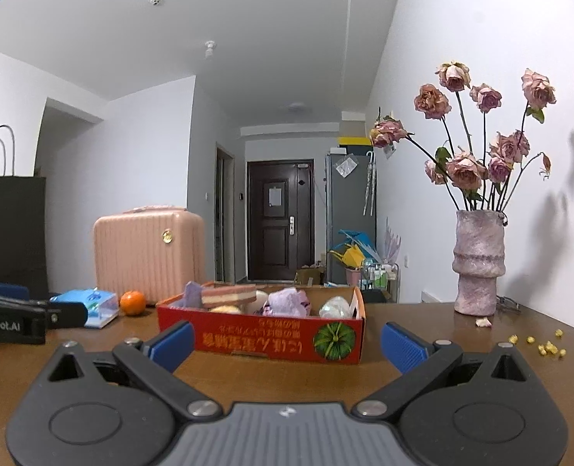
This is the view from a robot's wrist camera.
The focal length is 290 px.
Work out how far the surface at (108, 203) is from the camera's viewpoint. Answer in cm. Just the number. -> 294.5
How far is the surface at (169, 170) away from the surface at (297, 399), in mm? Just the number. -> 2990
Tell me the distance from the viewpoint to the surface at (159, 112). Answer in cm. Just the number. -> 286.6
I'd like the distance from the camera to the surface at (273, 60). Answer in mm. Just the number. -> 2627
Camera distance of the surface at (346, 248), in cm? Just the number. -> 287.1
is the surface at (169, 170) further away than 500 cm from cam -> nope
